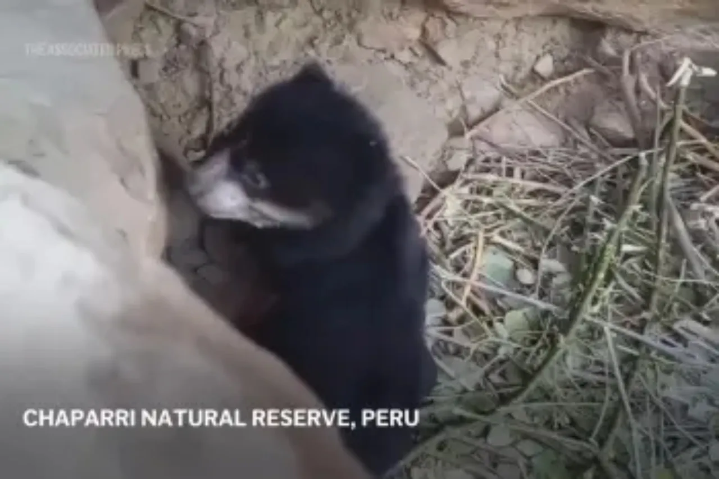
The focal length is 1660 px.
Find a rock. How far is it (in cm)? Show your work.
Pixel: (397, 118)
Endpoints: (359, 64), (432, 167)
Size in pixels = sqrt((432 - 359)^2 + (167 - 64)^2) = 126 px
Physical size: about 15.9 cm
Depth = focal length * physical size / size in pixels = 1660 * 15.9 / 126 = 209.5 cm
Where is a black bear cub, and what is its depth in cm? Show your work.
Pixel: (331, 250)
Endpoints: (273, 86), (400, 456)
Size in pixels = sqrt((400 - 273)^2 + (456 - 86)^2) = 391 px
Physical size: about 48.2 cm
Depth = focal length * physical size / size in pixels = 1660 * 48.2 / 391 = 204.6 cm
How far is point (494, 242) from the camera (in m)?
2.073
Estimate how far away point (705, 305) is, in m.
2.058
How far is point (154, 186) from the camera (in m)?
1.976
